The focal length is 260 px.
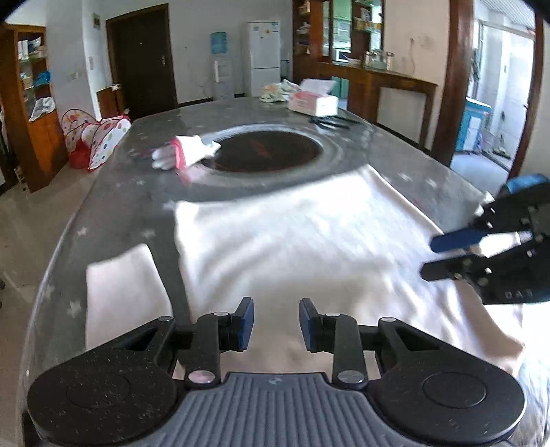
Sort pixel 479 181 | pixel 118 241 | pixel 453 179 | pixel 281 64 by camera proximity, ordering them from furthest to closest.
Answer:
pixel 281 64 → pixel 479 181 → pixel 453 179 → pixel 118 241

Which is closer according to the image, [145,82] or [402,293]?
[402,293]

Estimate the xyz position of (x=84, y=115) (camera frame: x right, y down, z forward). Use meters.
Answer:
(-2.564, -1.689, 2.363)

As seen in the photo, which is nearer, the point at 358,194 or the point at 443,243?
the point at 443,243

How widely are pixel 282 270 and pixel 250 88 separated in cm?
407.6

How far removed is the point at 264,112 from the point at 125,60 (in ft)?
13.78

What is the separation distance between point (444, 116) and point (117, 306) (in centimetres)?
240.6

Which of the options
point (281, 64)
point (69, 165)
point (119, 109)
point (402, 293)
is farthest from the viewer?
point (281, 64)

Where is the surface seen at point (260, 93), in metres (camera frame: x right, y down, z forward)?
(-0.264, -2.338, 3.531)

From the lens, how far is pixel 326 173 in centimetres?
38.2

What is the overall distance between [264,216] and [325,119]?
46.9 centimetres

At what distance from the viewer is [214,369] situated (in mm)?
62

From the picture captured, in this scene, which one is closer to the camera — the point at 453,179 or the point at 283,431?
the point at 283,431

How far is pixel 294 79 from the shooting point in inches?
147.44

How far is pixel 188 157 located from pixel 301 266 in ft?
0.96

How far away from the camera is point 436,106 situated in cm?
165.1

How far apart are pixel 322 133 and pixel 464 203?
0.34 m

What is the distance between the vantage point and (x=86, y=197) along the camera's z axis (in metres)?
0.36

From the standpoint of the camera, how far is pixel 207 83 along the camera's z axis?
11.620 ft

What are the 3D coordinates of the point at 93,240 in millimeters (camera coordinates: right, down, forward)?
(-241, -2, 273)

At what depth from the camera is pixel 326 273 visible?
222mm

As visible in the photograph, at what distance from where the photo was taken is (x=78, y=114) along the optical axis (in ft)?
7.57

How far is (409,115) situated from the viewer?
2.00 metres
